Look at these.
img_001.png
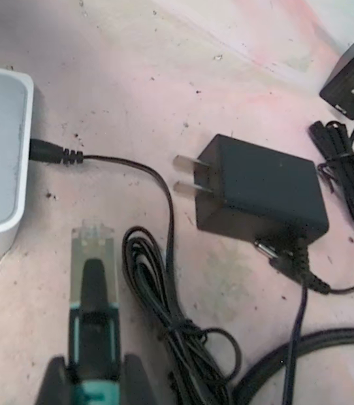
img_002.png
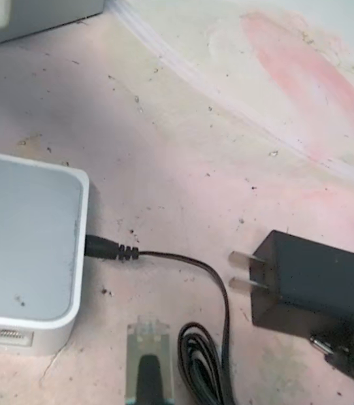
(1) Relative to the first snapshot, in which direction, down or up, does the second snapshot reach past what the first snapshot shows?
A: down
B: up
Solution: B
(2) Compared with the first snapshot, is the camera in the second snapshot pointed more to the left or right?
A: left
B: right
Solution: A
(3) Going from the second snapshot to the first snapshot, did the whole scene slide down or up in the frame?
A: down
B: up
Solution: B
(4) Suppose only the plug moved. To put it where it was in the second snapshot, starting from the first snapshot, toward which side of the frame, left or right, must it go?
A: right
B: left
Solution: A
